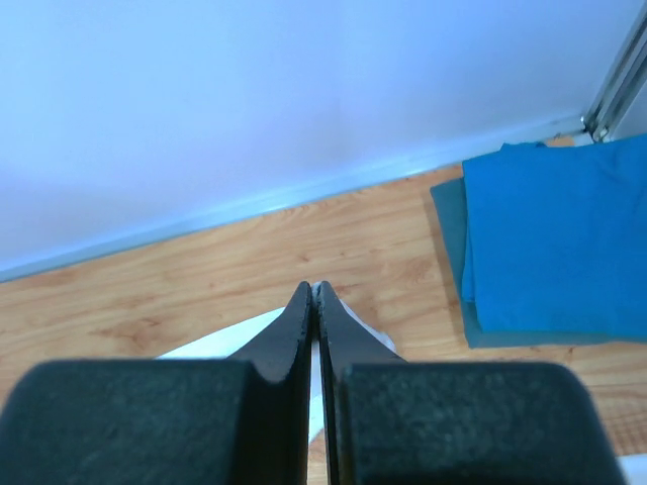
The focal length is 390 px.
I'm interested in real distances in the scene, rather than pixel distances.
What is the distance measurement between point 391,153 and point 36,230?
0.58 meters

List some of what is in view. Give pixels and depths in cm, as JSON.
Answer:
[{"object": "folded teal blue t-shirt", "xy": [561, 232], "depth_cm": 37.7}]

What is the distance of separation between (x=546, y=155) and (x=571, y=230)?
93 millimetres

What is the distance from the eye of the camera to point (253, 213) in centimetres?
62.8

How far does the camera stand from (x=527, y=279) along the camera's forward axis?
371 mm

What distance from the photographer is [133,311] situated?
613 millimetres

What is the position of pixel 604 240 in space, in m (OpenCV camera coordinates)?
(0.265, 0.000, 0.360)

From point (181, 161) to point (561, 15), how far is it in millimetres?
471

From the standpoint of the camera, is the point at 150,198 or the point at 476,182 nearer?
the point at 476,182

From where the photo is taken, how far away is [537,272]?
0.37 metres

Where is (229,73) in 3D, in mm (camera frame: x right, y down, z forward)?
(-94, -176, 409)

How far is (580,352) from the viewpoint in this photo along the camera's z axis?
1.422 feet

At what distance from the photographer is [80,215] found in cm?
60.7

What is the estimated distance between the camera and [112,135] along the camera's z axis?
465 millimetres

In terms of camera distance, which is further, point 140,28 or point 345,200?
point 345,200

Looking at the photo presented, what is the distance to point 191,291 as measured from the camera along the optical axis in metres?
0.60

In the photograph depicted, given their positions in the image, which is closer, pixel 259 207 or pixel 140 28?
pixel 140 28

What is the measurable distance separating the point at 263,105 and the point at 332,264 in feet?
0.76
